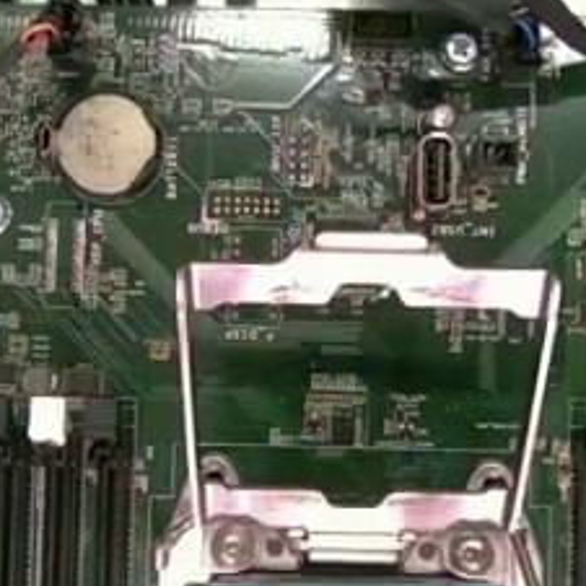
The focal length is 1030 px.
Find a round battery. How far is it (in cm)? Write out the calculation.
Pixel: (99, 141)
Edges: (66, 105), (146, 185)
Size in pixels = sqrt((146 - 66)^2 + (185 - 105)^2) = 113 px
True size ≈ 2.3 cm
Distance from the camera = focal length * true size / size in pixels = 1030 * 2.3 / 113 = 21.0 cm
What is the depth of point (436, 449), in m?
0.20
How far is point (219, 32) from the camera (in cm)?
21.1
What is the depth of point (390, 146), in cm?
20.9
